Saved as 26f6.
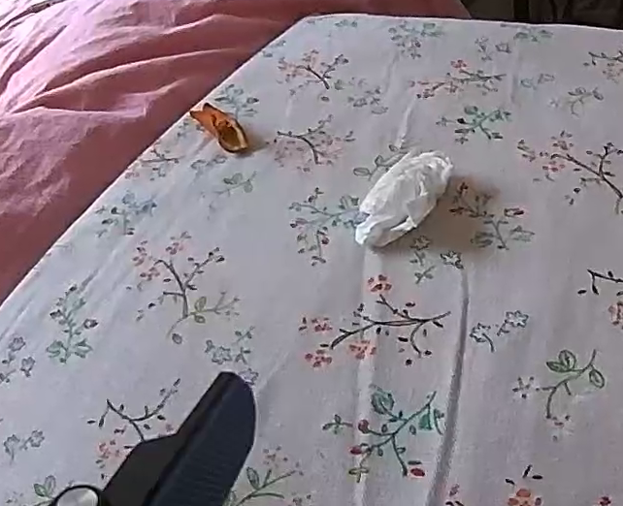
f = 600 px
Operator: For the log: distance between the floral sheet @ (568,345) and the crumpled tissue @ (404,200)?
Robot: 10.2 cm.
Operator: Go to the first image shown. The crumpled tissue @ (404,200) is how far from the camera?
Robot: 27.0 cm.
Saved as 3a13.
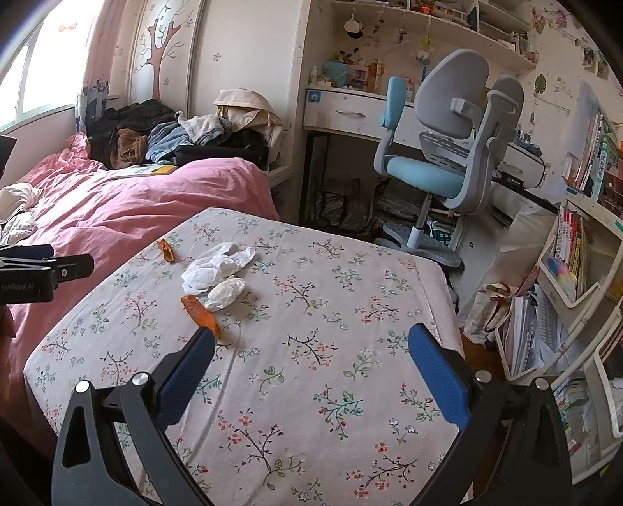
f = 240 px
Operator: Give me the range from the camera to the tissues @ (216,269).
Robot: 30.3 cm.
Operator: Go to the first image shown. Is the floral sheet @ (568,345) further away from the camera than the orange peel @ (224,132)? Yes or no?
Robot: No.
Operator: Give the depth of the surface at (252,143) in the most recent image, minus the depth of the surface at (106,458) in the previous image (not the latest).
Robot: 63.6 cm.
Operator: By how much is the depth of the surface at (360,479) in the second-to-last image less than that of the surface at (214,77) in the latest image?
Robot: 69.6 cm.
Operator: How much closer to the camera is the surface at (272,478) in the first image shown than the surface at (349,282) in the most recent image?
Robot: 13.8 cm.
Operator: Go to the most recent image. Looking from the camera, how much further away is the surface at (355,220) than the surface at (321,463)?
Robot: 122.3 cm.
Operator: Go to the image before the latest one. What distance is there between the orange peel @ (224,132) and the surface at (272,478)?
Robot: 22.8 cm.
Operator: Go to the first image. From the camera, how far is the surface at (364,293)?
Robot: 25.5 cm.
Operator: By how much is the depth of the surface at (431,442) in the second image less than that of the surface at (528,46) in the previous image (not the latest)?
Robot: 22.3 cm.
